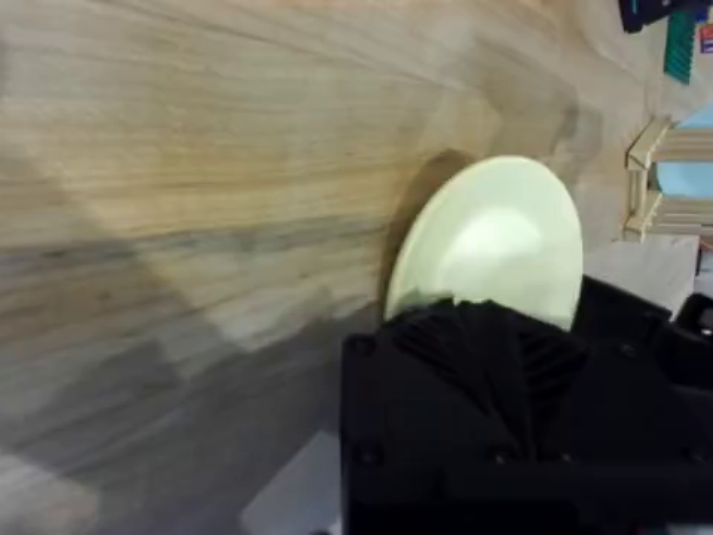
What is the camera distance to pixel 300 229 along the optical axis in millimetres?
153

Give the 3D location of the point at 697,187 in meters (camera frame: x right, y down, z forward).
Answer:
(0.330, -0.077, 0.543)

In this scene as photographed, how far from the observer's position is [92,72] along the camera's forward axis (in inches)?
3.96

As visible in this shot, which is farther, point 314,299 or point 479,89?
point 479,89

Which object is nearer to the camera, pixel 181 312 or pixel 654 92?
pixel 181 312

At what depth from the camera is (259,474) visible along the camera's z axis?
150 millimetres

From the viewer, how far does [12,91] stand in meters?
0.090

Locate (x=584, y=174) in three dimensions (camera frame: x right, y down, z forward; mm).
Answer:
(156, -64, 382)

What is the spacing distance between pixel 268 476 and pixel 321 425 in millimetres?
25

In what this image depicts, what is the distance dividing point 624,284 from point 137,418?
526 mm

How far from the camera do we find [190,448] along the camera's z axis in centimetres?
12.9

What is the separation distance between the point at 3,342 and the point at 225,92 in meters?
0.071

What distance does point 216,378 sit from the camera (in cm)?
13.3

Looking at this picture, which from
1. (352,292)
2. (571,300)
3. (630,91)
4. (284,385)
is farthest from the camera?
(630,91)

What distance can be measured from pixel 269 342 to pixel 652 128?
50.3cm

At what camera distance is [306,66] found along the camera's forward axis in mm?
148

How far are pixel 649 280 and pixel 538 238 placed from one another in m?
0.519

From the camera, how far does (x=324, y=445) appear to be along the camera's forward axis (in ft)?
0.567

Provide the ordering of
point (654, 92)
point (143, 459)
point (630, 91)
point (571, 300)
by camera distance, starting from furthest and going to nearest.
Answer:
point (654, 92)
point (630, 91)
point (571, 300)
point (143, 459)

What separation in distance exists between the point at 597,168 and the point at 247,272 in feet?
1.143

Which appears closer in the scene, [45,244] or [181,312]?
[45,244]

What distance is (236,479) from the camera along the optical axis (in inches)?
5.62

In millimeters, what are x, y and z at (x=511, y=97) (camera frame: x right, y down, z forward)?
(74, -82, 266)
